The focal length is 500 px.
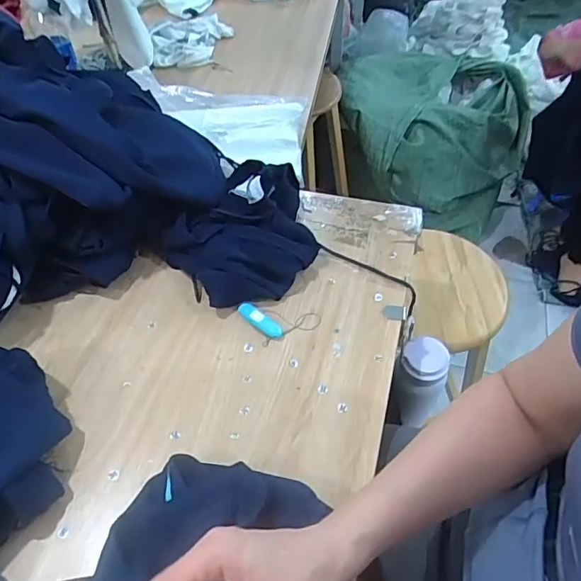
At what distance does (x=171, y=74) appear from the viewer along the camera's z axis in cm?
110.7

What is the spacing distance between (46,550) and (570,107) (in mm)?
1414

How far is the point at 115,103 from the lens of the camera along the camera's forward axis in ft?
2.19

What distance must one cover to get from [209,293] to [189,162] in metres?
0.19

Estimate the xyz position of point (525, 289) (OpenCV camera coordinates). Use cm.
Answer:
(74.5, -0.3, 157.5)

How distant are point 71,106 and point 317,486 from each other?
21.09 inches

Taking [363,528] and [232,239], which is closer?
[363,528]

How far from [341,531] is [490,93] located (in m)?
1.60

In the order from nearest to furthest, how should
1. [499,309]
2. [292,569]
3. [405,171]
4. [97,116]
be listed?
[292,569], [97,116], [499,309], [405,171]

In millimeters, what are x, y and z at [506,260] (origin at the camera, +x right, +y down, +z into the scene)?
(725, -101, 1670)

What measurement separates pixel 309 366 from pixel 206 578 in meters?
0.33

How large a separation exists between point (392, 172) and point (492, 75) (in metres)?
0.49

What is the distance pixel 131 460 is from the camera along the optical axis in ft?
1.72

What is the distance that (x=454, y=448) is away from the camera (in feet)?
1.14

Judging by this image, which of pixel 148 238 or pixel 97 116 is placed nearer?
pixel 97 116

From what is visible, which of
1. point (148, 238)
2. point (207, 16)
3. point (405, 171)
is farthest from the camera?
point (405, 171)

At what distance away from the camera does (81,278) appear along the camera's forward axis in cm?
64.8

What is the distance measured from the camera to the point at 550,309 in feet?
4.95

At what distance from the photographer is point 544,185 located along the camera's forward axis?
126.7cm

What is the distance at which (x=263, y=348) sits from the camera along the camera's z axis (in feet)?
1.98

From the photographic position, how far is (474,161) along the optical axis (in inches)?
59.32

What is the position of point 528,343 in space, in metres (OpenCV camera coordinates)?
(0.702, 0.156, 1.467)

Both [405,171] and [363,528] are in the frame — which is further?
[405,171]
